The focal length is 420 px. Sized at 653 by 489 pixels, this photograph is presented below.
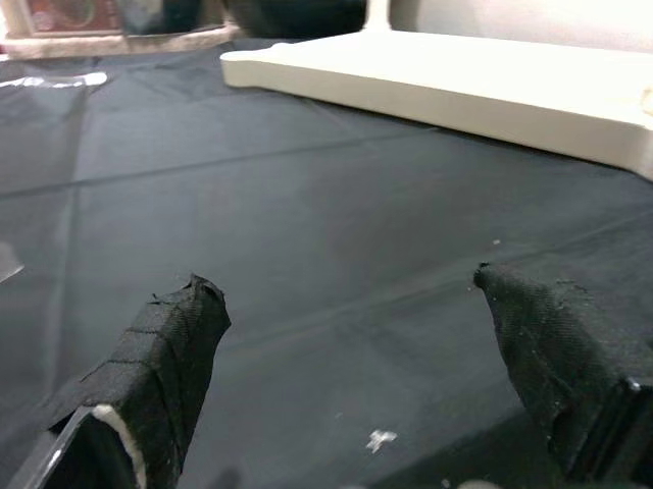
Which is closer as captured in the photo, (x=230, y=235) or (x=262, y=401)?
(x=262, y=401)

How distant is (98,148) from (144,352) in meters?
0.326

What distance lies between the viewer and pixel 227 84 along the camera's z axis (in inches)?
20.58

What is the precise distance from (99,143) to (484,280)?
0.347 m

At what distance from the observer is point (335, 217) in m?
0.245

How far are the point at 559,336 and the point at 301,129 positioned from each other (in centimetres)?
33.5

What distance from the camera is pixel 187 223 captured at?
23.7cm

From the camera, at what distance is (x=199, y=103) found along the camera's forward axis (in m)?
0.448

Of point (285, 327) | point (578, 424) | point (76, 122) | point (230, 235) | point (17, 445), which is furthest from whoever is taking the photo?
point (76, 122)

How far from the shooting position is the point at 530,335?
3.18 inches

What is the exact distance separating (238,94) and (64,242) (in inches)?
12.56

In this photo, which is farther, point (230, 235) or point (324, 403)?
point (230, 235)

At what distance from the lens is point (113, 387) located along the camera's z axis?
0.061 meters

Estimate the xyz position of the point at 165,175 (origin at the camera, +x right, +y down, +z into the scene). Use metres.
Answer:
(-0.117, -0.047, 0.291)

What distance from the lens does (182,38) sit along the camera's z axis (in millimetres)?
1020

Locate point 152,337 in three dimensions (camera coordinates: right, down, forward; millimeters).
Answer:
(-31, 17, 71)

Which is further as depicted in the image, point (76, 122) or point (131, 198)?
point (76, 122)

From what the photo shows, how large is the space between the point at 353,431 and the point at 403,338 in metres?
0.045

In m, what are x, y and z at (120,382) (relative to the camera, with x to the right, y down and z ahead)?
(-0.032, 0.021, 0.062)

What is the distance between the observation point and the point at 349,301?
0.600ft

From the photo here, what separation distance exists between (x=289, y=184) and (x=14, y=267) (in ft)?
0.522

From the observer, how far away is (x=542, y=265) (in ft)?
0.677

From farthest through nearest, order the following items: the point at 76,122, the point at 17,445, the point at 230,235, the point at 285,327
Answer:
the point at 76,122
the point at 230,235
the point at 285,327
the point at 17,445
